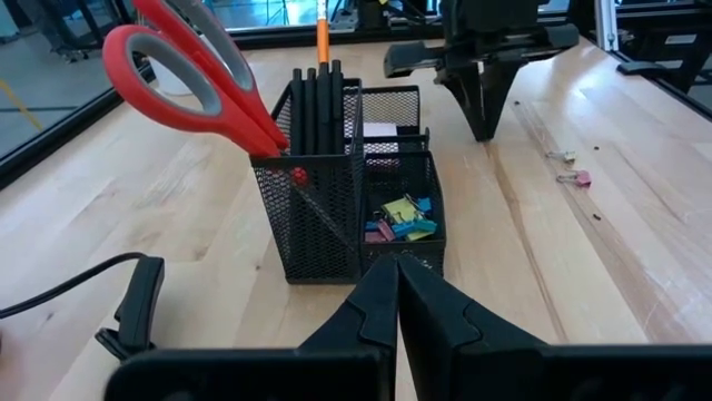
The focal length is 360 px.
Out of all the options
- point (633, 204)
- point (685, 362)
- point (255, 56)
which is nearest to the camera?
point (685, 362)

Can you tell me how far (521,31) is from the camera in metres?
0.320

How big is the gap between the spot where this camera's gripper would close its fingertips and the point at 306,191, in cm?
10.7

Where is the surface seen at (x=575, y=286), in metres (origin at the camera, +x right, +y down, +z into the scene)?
(0.140, 0.053, 0.231)

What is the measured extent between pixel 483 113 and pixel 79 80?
3661mm

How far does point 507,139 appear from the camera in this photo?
374mm

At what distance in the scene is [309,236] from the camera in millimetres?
227

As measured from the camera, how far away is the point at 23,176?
38.9 cm

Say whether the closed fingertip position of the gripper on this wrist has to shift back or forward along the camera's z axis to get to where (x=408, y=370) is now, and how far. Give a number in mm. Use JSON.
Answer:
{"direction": "forward", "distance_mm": 91}

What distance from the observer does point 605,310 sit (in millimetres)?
217

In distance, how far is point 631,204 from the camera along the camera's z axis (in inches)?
11.25

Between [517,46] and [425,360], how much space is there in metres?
0.331

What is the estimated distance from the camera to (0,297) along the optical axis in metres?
0.260

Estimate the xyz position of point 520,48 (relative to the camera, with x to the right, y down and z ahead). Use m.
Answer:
(0.146, -0.141, 0.324)

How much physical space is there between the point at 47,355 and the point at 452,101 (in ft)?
1.463

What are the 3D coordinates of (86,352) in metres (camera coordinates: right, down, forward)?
(-0.170, 0.092, 0.222)

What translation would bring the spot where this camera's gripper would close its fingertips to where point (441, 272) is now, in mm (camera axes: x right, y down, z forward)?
(46, 27, 135)

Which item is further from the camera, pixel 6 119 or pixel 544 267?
pixel 6 119

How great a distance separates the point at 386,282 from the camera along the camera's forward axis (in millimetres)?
85

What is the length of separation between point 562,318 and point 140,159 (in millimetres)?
427

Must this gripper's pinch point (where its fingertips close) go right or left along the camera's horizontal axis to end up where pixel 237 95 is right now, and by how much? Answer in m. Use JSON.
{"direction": "left", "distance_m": 0.071}

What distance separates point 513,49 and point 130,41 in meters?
0.308

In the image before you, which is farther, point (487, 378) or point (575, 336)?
point (575, 336)

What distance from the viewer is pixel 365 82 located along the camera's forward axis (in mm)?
523

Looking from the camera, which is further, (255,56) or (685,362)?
(255,56)

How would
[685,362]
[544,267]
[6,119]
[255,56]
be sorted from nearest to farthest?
[685,362] → [544,267] → [255,56] → [6,119]

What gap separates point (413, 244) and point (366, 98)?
0.655 feet
